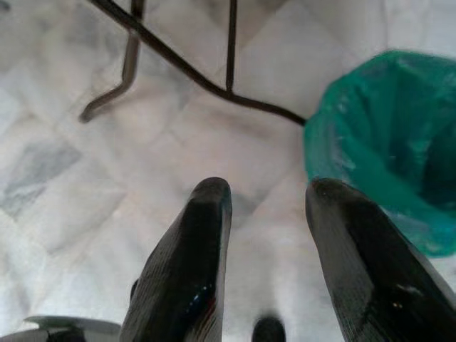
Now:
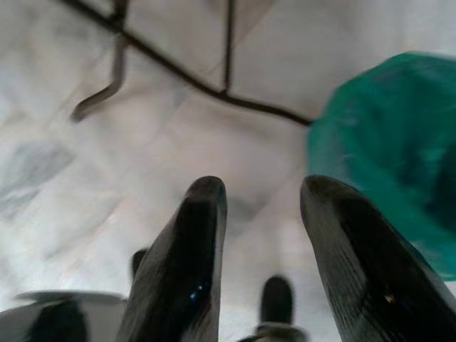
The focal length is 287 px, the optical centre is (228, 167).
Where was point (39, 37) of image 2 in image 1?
[51, 45]
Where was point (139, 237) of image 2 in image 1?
[143, 231]
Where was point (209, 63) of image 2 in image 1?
[212, 69]
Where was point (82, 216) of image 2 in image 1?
[87, 211]
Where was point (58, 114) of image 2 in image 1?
[66, 115]
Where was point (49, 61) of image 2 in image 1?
[59, 67]
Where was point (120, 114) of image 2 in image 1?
[126, 115]
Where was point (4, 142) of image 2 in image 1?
[12, 141]
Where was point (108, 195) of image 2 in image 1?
[113, 191]
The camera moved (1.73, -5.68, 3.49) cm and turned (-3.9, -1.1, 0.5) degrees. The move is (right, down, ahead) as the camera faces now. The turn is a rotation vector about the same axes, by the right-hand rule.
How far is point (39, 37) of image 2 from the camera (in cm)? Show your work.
Same point in image 1: (51, 45)
Lens distortion: small
Corrected for the turn = (51, 45) rotated by (3.9, 1.1, -0.5) degrees = (52, 24)
Shift in x = 52 - 39 = 13 px
Pixels from centre = 52 - 228 = -176 px
Depth = (focal length * move right - pixels from centre * move ahead) / shift = (287 * 1.73 - (-176) * 3.49) / 13 = (496.51 - (-614.24)) / 13 = 1110.75 / 13 = 85.4 cm
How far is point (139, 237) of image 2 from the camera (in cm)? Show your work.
Same point in image 1: (143, 231)
Lens distortion: small
Corrected for the turn = (143, 231) rotated by (3.9, 1.1, -0.5) degrees = (150, 211)
Shift in y = 211 - 237 = -26 px
Pixels from centre = 211 - 167 = 44 px
Depth = (focal length * move down - pixels from centre * move ahead) / shift = (287 * (-5.68) - 44 * 3.49) / (-26) = (-1630.16 - 153.56) / (-26) = -1783.72 / (-26) = 68.6 cm
